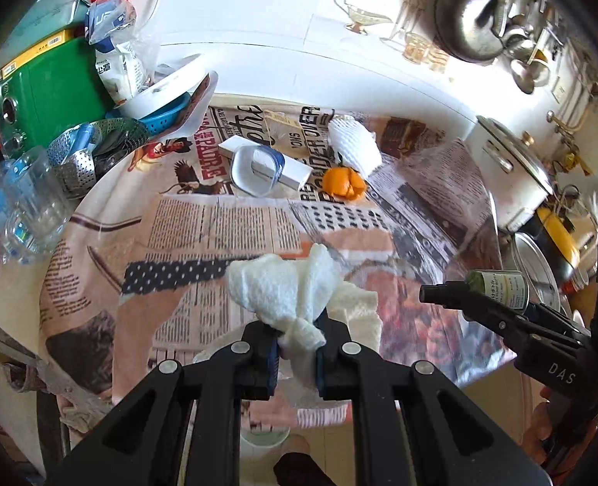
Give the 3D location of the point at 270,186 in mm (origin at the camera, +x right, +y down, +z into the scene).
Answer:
(-40, -79, 322)

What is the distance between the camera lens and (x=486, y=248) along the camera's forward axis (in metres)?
0.323

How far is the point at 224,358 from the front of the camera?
0.229 ft

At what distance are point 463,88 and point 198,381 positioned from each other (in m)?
0.701

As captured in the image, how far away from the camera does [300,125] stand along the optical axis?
0.474m

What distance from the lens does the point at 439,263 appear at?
1.069 ft

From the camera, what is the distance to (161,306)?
20.3 cm

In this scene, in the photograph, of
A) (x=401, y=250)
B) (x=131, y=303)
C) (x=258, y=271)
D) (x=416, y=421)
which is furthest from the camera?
(x=401, y=250)

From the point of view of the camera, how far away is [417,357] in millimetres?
230

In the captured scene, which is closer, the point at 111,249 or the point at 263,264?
the point at 263,264

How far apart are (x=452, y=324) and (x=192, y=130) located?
1.565ft

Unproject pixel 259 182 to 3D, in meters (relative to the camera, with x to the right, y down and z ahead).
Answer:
(-0.057, -0.087, 0.332)

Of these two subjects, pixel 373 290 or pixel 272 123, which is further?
pixel 272 123

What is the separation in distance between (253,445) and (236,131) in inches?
18.79

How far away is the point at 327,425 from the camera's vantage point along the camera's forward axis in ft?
0.579

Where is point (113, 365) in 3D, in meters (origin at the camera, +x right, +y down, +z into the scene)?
(-0.179, 0.117, 0.153)

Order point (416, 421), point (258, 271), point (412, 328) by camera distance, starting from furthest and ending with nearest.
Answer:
1. point (412, 328)
2. point (258, 271)
3. point (416, 421)

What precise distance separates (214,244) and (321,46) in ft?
1.408

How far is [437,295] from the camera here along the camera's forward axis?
14.7cm

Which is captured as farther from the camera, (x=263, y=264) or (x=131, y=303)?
(x=131, y=303)

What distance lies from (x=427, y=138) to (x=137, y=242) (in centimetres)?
64.8

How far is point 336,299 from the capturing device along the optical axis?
0.366 ft

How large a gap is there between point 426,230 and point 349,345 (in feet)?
1.167
